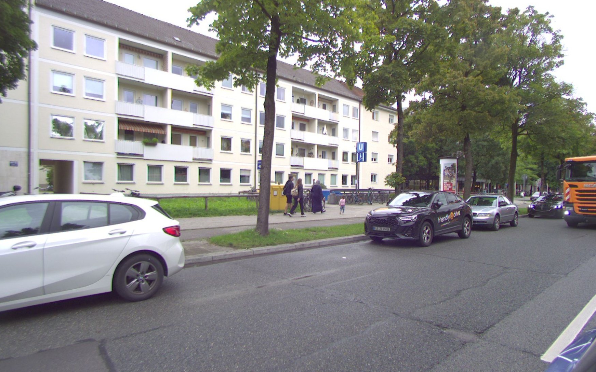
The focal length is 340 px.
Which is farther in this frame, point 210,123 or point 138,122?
point 210,123

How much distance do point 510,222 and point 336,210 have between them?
8.37 m

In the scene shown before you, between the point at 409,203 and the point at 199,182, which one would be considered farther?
the point at 199,182

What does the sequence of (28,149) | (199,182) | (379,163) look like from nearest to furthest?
(28,149) → (199,182) → (379,163)

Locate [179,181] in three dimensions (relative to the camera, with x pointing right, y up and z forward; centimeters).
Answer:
(-1023, 33, 2910)

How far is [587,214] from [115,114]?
94.7ft

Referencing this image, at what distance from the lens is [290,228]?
1140 centimetres

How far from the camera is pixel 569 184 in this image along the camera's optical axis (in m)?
14.6

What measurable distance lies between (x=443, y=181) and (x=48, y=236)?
99.4 ft

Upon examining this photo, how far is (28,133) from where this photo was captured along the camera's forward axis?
2211cm

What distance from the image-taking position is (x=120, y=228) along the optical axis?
4574 mm

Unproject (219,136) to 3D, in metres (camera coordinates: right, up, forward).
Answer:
(-7.30, 4.39, 31.49)

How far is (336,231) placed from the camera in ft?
37.6

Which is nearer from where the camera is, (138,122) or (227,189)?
(138,122)

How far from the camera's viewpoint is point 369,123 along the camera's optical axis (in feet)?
155

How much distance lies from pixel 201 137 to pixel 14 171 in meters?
14.0

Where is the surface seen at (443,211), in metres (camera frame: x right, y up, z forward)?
(4.25, -0.73, 9.93)

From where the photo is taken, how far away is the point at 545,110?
65.1 ft

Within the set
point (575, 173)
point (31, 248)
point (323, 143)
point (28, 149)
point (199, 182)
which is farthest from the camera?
point (323, 143)

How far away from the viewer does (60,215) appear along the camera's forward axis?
4166mm

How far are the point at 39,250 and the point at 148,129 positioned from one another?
25625 mm

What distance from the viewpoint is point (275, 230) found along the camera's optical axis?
990 centimetres

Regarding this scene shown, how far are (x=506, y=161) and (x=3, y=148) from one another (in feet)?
188
